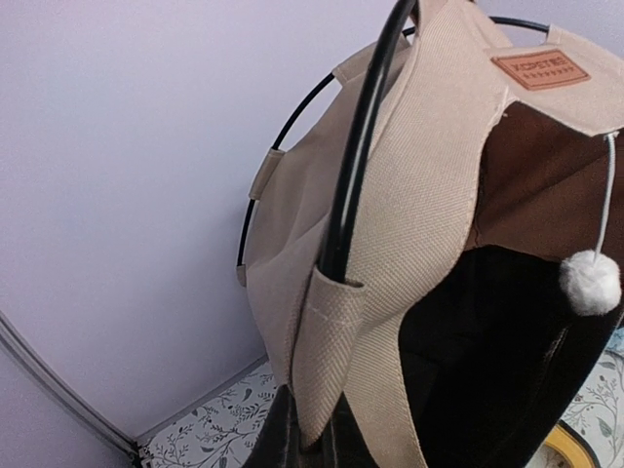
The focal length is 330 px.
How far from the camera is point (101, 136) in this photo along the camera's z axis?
0.39 m

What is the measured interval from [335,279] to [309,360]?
0.066 ft

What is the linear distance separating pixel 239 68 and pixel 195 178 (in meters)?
0.18

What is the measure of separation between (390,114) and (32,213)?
1.606 feet

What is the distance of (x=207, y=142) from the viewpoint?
18.44 inches

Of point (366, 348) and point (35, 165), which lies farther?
point (35, 165)

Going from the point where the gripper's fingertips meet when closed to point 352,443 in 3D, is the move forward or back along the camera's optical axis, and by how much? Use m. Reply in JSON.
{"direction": "back", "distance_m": 0.031}

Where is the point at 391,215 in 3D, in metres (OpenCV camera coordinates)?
(0.020, -0.003, 0.081)

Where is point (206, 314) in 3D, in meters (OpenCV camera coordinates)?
(-0.171, 0.141, 0.524)

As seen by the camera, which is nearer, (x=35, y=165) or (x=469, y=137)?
(x=469, y=137)

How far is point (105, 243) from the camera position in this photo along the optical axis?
1.380 feet

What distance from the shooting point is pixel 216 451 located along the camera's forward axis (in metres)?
0.42

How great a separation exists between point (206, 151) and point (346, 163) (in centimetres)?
43.8

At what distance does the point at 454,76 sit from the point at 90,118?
45.8 centimetres

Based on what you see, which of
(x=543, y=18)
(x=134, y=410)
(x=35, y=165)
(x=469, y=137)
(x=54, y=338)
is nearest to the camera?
(x=469, y=137)

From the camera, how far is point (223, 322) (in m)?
0.54

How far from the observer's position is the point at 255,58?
47.5 cm

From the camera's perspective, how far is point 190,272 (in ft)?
1.63

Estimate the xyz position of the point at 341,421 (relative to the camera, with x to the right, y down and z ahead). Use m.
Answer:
(0.008, 0.046, 0.071)

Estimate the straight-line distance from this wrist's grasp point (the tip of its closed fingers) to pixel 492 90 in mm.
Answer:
125

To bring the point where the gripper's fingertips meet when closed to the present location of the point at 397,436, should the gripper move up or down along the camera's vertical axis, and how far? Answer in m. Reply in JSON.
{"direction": "down", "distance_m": 0.020}

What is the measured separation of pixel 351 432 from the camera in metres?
0.07

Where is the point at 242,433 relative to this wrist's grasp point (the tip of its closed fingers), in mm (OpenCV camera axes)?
(-104, 266, 352)

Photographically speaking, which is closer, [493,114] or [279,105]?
[493,114]

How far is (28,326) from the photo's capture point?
1.219ft

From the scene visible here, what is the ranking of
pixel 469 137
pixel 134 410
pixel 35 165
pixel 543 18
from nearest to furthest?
pixel 469 137 → pixel 35 165 → pixel 134 410 → pixel 543 18

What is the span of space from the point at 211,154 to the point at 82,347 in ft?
1.23
